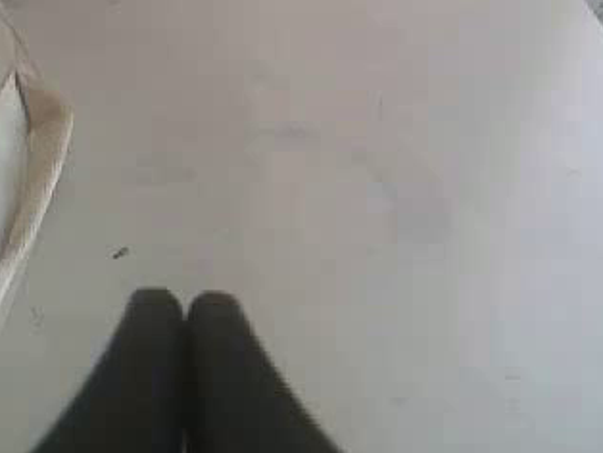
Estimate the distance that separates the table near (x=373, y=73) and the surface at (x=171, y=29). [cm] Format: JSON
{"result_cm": 10.6}
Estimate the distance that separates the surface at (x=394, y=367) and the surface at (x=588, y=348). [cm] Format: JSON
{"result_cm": 7.5}
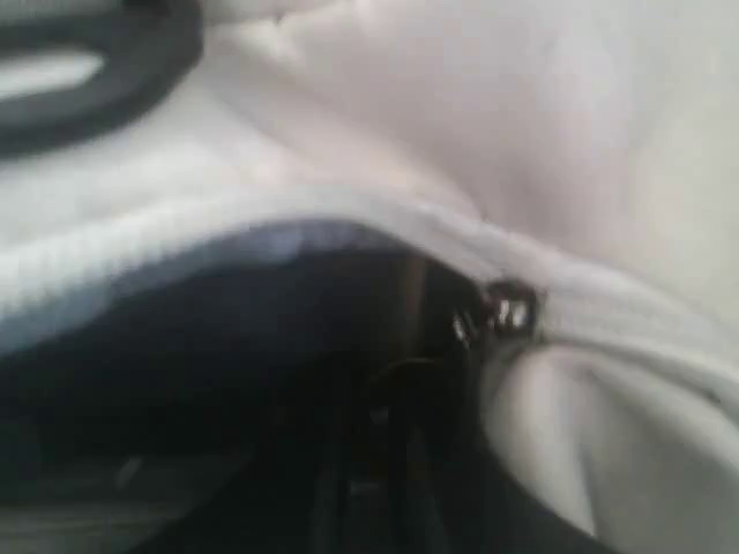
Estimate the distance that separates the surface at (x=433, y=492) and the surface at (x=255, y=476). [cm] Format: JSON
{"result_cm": 2.3}
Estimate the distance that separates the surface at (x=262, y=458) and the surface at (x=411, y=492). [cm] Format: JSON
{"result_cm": 2.1}
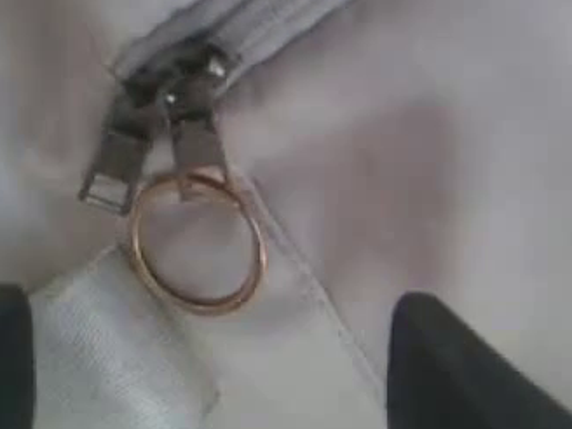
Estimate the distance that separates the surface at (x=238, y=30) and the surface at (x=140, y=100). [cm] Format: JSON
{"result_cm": 2.3}
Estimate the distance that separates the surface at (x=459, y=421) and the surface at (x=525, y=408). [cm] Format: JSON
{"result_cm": 0.8}
